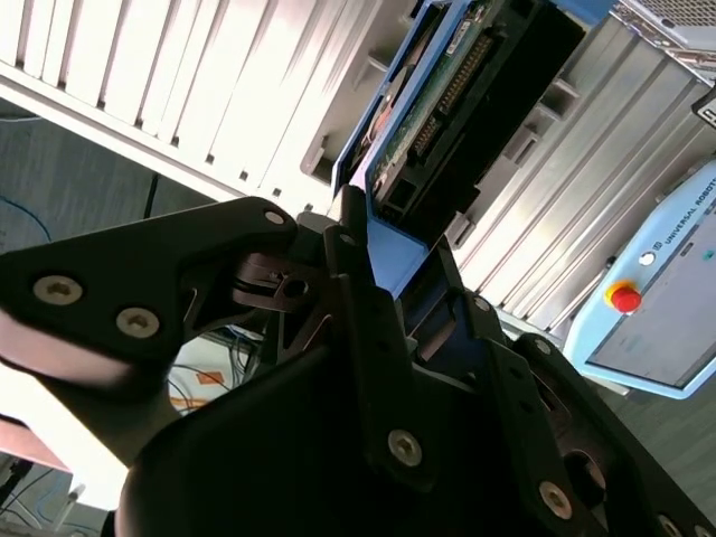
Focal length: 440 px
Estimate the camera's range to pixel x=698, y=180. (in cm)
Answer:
I'd estimate 44.8 centimeters.
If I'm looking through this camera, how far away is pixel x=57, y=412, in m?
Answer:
I'd say 0.064 meters.
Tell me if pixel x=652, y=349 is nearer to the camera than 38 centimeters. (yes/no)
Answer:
no
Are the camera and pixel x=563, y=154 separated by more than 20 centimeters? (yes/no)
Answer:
yes
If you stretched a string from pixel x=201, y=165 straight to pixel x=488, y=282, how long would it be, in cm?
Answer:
Around 36.7 centimeters.
